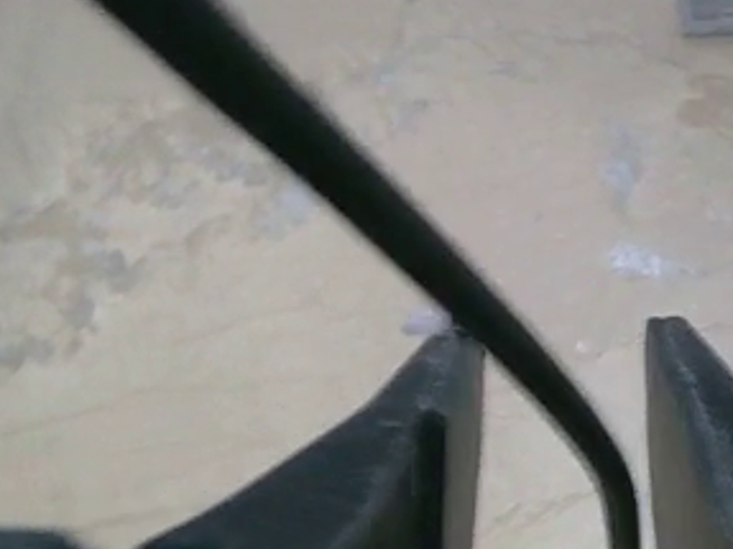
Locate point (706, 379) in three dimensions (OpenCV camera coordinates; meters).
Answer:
(0.035, 0.011, 0.111)

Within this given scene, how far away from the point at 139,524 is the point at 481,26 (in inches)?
8.61

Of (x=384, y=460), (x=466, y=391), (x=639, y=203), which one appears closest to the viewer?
(x=384, y=460)

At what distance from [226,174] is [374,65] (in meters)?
0.072

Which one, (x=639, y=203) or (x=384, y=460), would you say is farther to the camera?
(x=639, y=203)

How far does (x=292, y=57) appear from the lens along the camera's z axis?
0.467 m

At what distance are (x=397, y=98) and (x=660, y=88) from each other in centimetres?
10.3

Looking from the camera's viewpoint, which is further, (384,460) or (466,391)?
(466,391)

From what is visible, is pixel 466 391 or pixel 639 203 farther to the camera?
pixel 639 203

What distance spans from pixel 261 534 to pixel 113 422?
0.323m

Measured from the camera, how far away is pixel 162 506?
1.199 feet

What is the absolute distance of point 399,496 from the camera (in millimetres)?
87

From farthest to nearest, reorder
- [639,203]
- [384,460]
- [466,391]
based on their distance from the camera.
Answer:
1. [639,203]
2. [466,391]
3. [384,460]

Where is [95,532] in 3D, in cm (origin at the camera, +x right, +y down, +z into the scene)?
(-8.1, 8.0, 37.0)

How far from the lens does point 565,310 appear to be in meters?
0.343

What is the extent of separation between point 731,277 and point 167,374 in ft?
0.630

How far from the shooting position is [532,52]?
16.27 inches

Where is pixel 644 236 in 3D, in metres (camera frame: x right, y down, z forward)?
(0.089, -0.012, 0.346)

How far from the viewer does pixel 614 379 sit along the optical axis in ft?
1.057

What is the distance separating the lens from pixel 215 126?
46.0cm

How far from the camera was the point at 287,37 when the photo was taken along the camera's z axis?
1.563 feet

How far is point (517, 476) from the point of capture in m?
0.319

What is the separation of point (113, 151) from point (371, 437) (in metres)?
0.394
